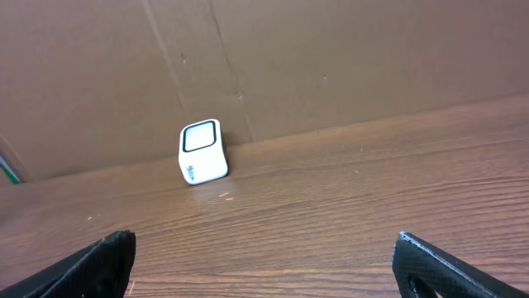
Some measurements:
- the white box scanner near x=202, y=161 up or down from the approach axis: down
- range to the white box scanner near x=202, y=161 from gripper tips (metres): 0.45
